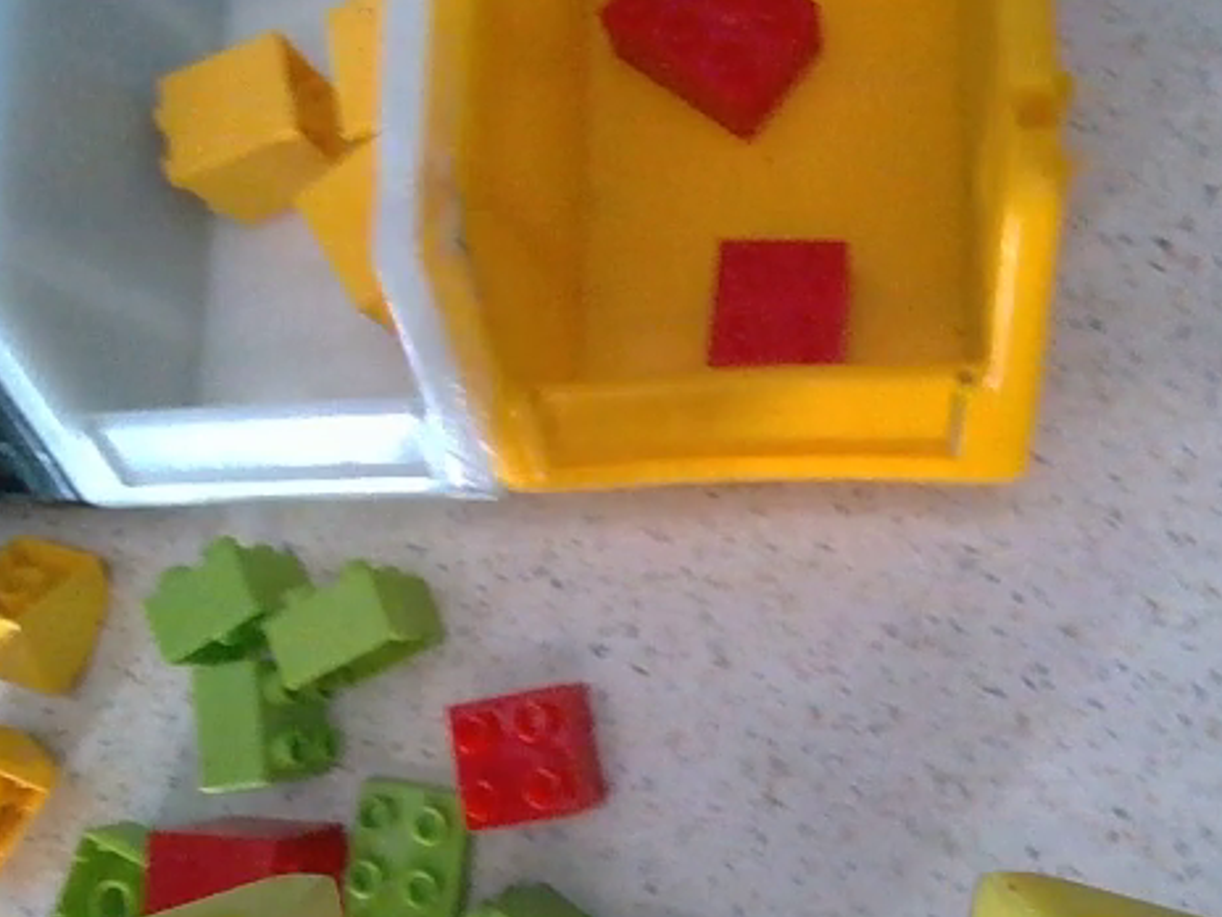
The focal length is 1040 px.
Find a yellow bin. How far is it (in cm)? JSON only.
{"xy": [562, 198], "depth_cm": 26.2}
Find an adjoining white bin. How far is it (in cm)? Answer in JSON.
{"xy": [180, 351], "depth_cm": 30.0}
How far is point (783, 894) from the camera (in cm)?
24.9
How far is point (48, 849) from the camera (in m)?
0.30
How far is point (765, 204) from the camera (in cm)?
26.8
